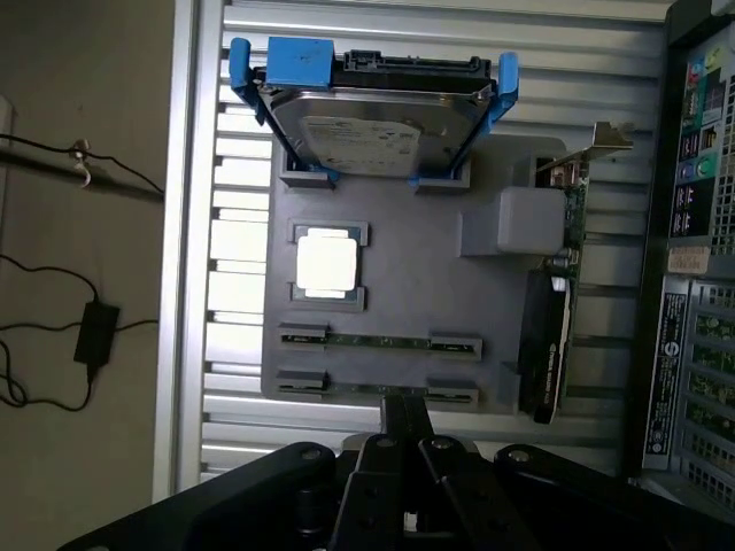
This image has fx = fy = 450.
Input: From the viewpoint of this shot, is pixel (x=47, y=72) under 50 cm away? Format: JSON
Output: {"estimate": false}
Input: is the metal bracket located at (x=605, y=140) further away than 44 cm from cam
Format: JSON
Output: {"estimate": false}
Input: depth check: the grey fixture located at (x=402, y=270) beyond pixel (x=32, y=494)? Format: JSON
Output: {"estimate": false}
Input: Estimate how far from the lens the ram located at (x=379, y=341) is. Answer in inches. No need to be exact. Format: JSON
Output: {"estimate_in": 13}
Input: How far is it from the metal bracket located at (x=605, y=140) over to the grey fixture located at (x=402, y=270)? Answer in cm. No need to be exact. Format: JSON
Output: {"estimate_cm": 16}
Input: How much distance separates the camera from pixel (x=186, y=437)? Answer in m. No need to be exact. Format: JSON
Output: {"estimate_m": 0.35}
